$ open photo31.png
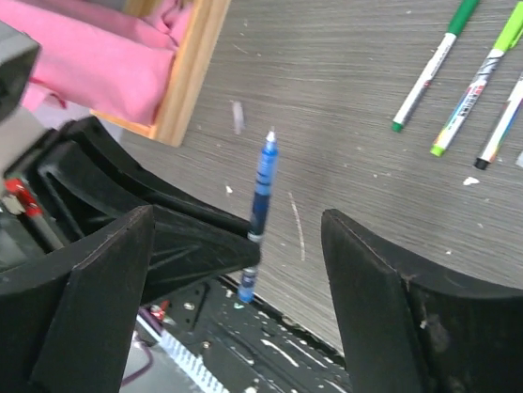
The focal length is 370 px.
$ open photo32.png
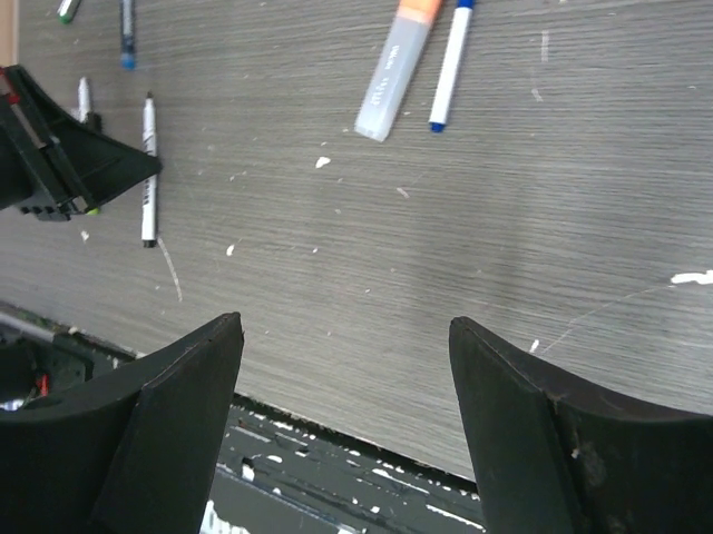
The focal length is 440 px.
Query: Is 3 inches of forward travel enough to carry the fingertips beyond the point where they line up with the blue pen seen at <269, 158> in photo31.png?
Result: Yes
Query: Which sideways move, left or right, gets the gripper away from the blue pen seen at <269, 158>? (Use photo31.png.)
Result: Left
